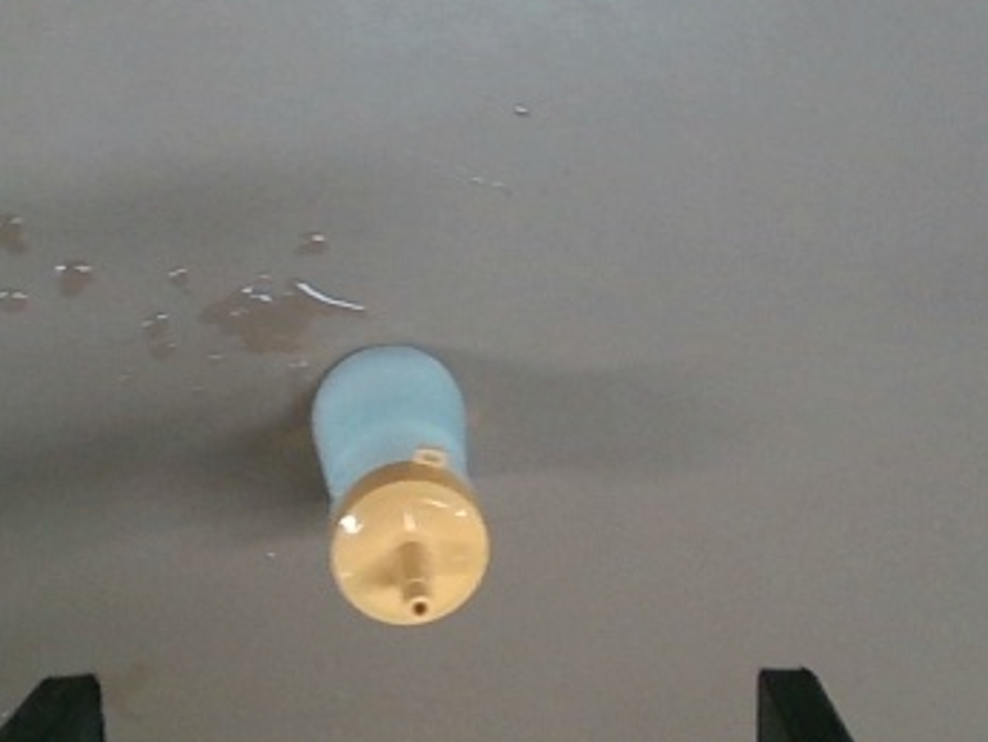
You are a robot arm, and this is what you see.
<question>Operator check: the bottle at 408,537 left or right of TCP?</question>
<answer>left</answer>
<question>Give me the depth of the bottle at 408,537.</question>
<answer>~372 mm</answer>
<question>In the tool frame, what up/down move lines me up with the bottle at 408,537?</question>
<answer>49 mm down</answer>
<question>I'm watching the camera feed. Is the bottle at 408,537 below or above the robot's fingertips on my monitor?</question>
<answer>above</answer>
